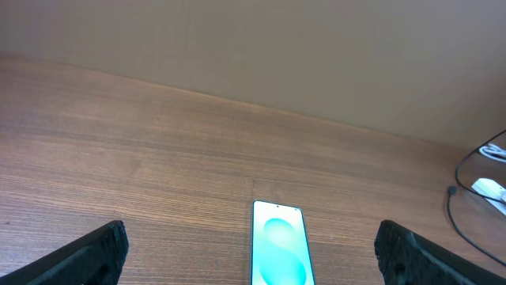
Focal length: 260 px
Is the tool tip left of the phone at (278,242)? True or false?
True.
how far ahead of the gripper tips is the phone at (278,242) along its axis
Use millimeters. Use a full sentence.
Ignoring sideways offset, the phone at (278,242) is ahead of the fingertips along the gripper's axis by 147 millimeters.
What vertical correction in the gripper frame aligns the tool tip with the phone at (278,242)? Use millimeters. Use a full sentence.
The up/down move of the end effector in its own frame that lines it up with the phone at (278,242) is 163 millimeters down.
